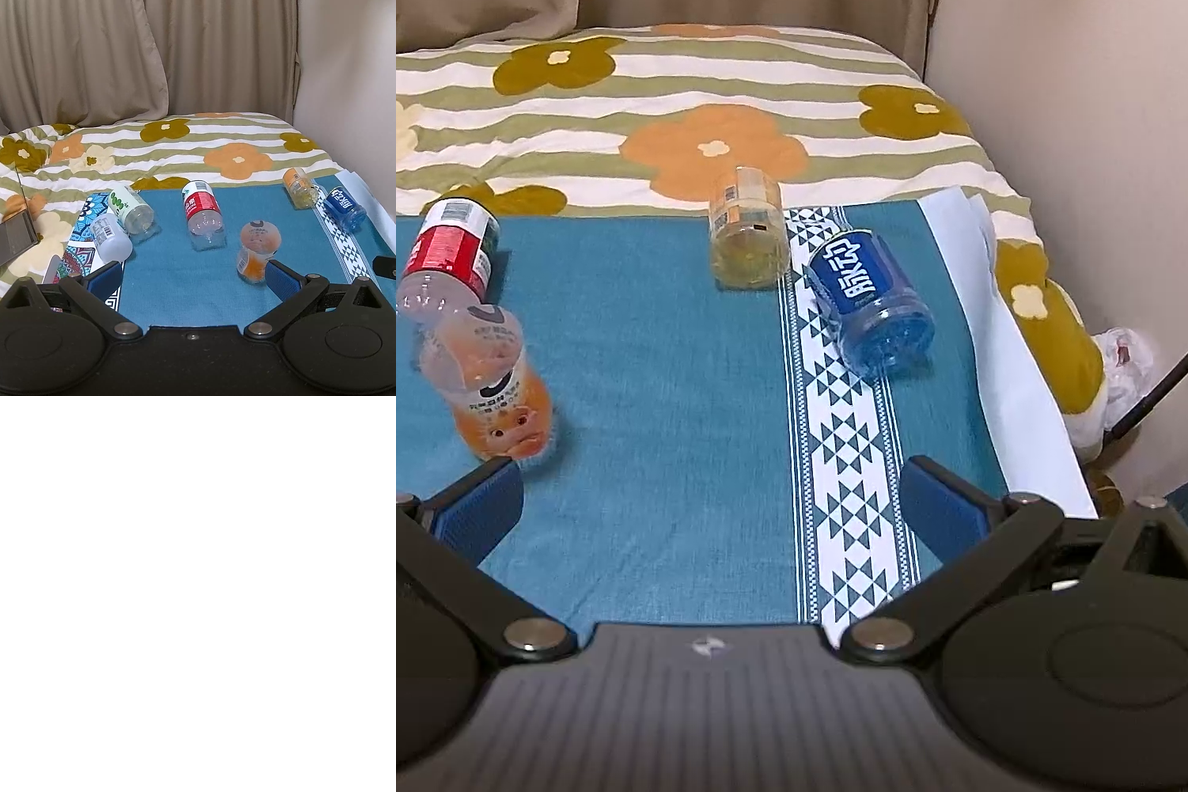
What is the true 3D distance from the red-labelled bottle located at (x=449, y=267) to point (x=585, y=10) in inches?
46.4

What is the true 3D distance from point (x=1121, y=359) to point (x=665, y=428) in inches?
27.0

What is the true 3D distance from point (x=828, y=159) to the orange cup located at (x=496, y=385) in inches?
28.6

